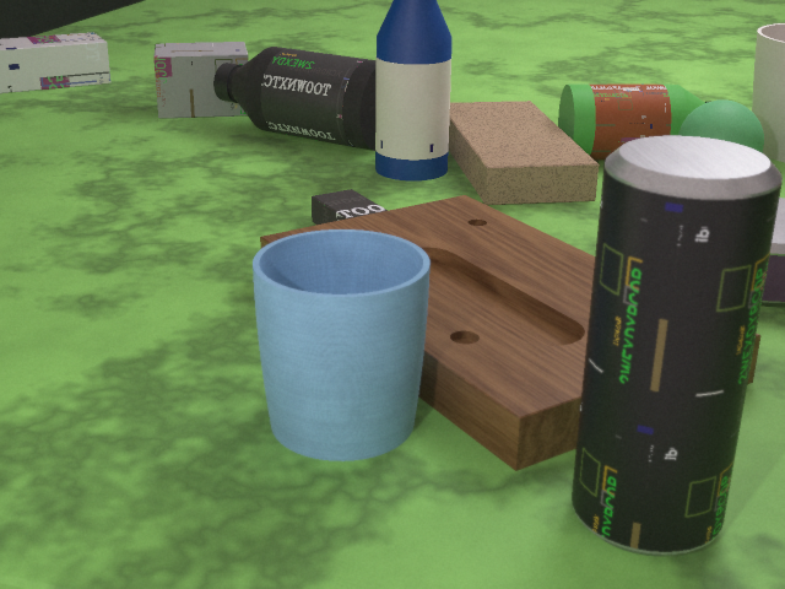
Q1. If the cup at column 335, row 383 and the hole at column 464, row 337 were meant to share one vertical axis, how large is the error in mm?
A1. 60 mm

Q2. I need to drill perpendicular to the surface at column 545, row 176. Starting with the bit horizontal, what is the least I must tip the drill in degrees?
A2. 0 deg

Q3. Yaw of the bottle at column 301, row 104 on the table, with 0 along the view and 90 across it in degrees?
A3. 60 deg

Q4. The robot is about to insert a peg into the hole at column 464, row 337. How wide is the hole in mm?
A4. 13 mm

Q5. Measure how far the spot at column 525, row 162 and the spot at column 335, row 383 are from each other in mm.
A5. 330 mm

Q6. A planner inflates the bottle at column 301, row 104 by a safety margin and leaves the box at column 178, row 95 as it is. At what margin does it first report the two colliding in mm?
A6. 5 mm

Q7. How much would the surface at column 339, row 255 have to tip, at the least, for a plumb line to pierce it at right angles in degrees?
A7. 89 deg

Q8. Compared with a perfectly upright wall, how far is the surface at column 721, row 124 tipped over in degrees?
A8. 40 deg

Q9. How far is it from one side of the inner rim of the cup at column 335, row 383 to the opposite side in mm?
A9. 63 mm

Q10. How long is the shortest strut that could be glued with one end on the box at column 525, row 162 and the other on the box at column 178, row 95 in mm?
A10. 161 mm

